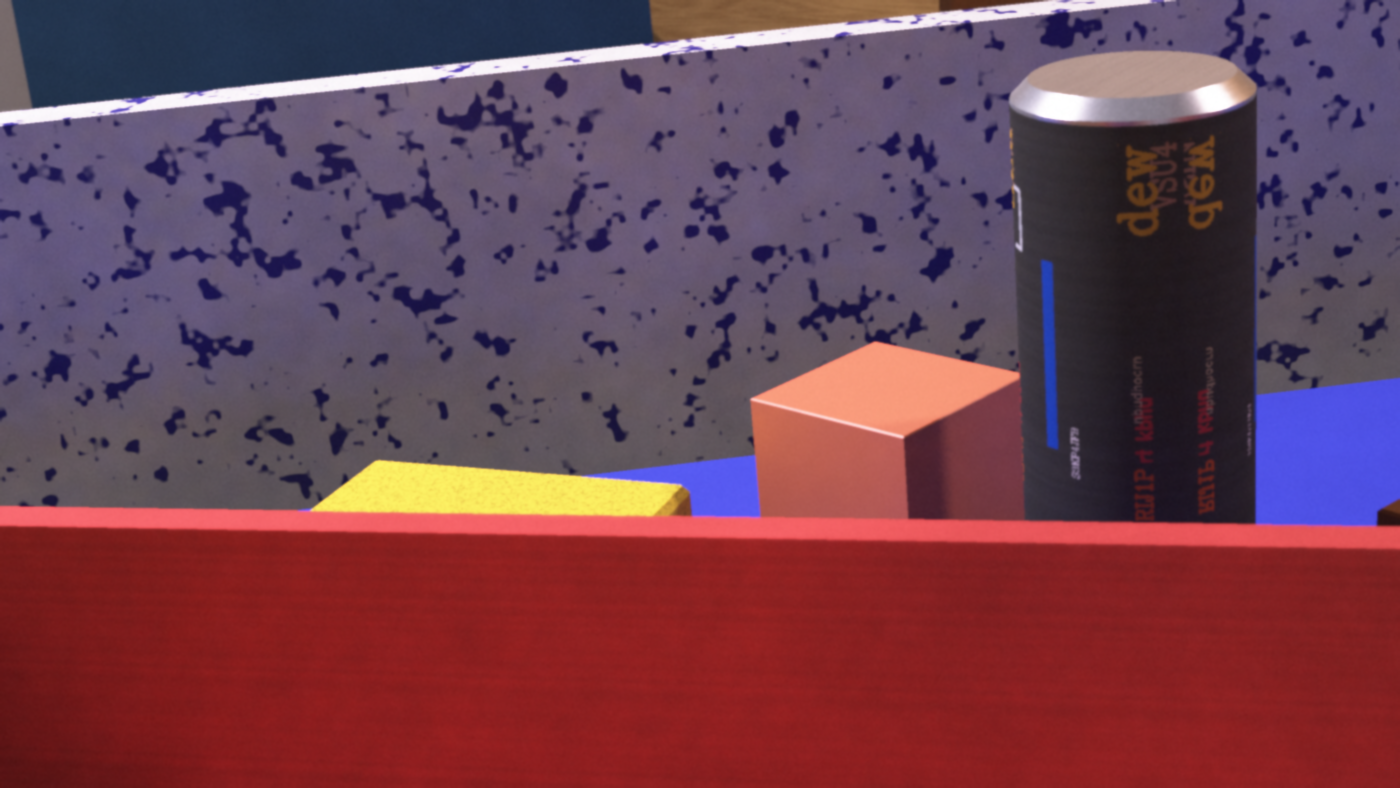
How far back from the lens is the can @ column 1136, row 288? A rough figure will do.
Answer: 470 mm
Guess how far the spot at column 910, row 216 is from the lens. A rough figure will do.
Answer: 715 mm
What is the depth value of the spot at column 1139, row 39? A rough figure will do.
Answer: 703 mm
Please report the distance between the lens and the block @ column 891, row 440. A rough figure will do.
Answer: 524 mm
